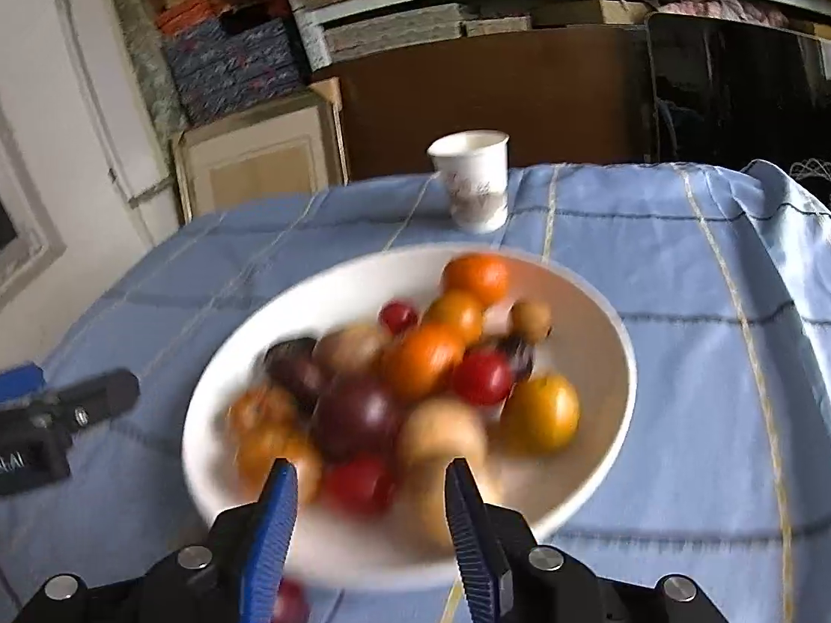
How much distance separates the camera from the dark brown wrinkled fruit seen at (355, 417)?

Approximately 20.3 cm.

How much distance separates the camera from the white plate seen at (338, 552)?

Approximately 19.7 cm.

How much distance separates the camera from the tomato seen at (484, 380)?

Approximately 21.3 cm.

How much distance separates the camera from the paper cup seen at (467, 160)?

Approximately 37.6 cm.

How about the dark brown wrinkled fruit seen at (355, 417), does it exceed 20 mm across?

yes

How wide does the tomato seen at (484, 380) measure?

Best guess: 2.7 cm.

